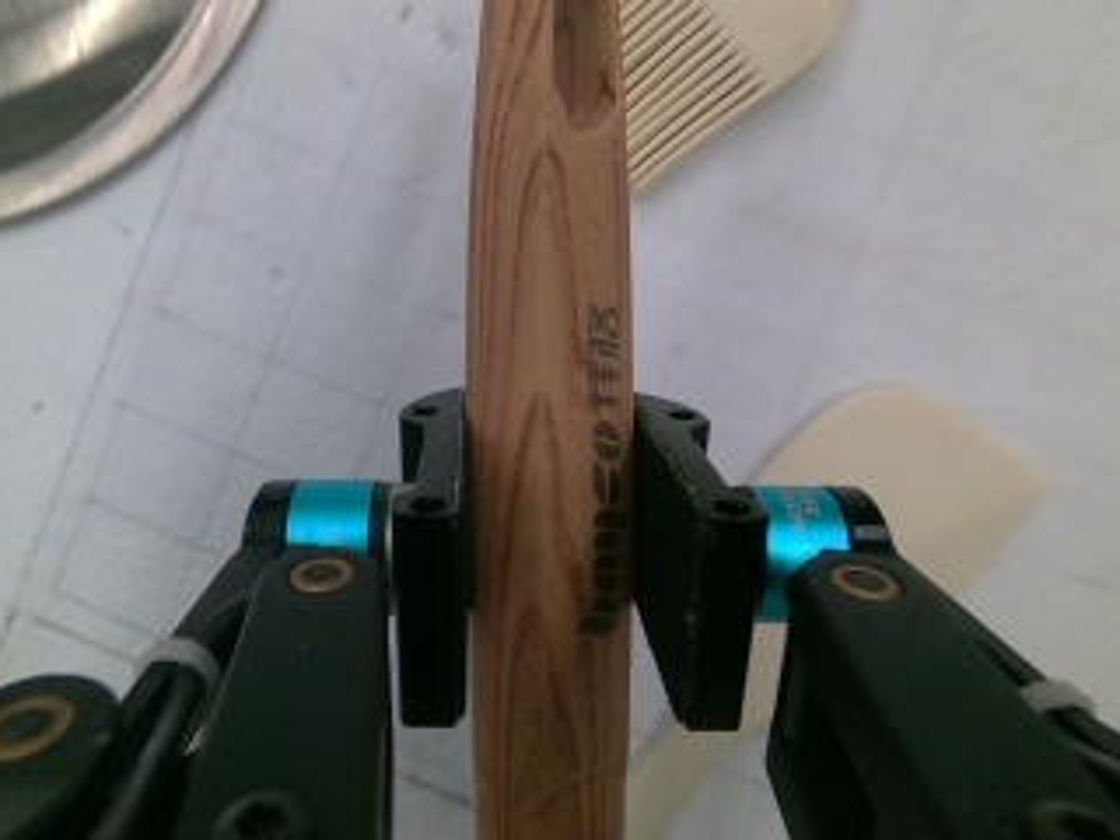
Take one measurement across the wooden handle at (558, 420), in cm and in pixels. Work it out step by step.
Physical span: about 1.9 cm
Edge pixels: (470, 420), (628, 420)
Span in the image = 628 - 470 = 158 px
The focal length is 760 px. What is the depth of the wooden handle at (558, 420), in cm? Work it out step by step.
Depth = focal length * physical span / span in the image = 760 * 1.9 / 158 = 9.1 cm
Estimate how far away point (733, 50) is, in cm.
13.4
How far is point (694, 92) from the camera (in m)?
0.14
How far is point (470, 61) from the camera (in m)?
0.14
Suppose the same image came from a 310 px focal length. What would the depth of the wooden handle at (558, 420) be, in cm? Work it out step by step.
Depth = focal length * physical span / span in the image = 310 * 1.9 / 158 = 3.7 cm
